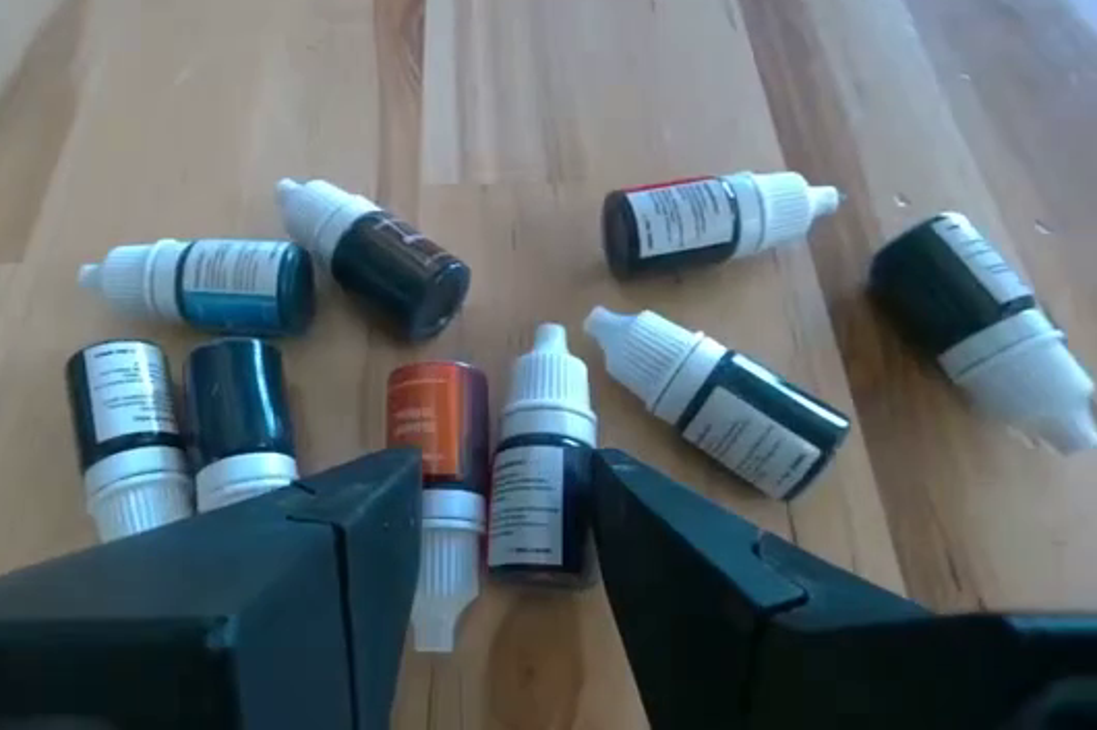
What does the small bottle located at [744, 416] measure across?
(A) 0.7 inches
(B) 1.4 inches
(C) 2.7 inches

A

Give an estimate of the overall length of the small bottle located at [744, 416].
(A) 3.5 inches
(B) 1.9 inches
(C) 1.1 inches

B

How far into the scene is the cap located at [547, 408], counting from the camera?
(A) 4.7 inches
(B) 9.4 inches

A

